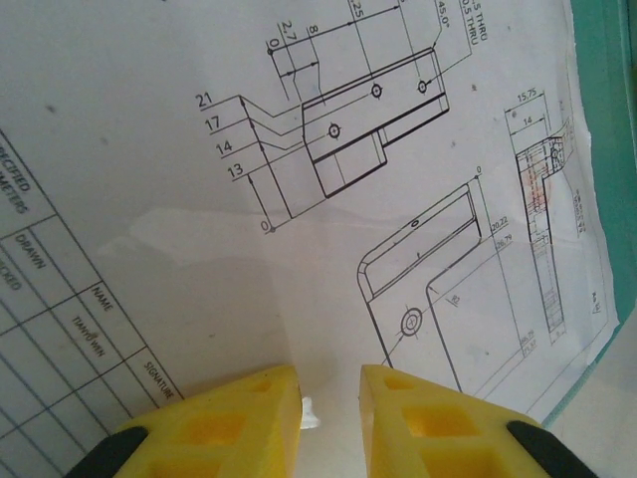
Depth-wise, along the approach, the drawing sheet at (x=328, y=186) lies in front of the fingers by 2 cm.
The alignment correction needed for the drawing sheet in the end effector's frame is 0 cm to the right and 4 cm up.
